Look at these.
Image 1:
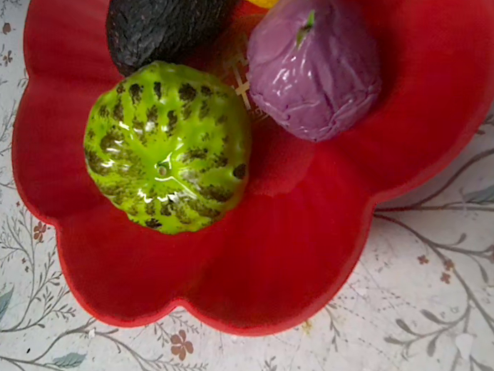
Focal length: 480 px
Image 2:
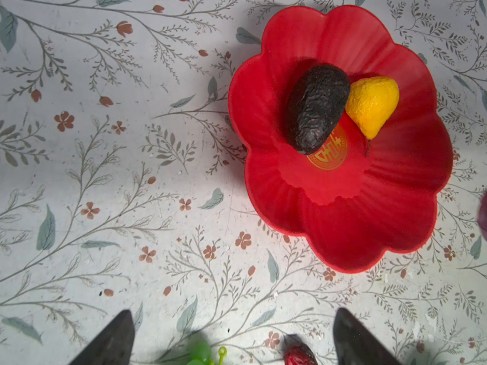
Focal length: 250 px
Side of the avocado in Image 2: right.
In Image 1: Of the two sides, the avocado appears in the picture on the left.
